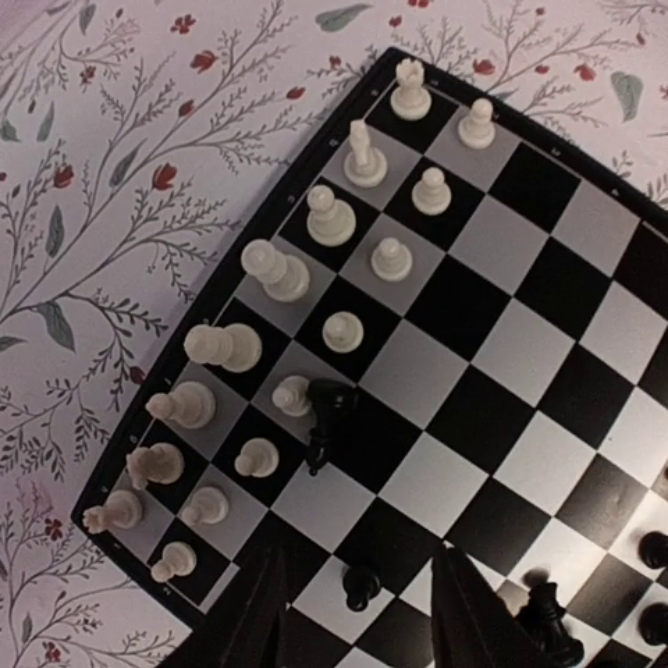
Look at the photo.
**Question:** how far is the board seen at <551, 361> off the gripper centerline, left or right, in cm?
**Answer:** right 8 cm

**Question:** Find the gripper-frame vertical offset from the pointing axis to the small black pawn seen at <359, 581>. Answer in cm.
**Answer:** down 8 cm

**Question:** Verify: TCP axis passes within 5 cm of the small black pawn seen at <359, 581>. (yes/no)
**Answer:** no

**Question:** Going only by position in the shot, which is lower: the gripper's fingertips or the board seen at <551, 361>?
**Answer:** the gripper's fingertips

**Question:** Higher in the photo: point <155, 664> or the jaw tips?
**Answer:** the jaw tips

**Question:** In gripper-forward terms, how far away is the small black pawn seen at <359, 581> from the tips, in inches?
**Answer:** 2 in

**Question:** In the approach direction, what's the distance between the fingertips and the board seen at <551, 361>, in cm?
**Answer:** 9 cm

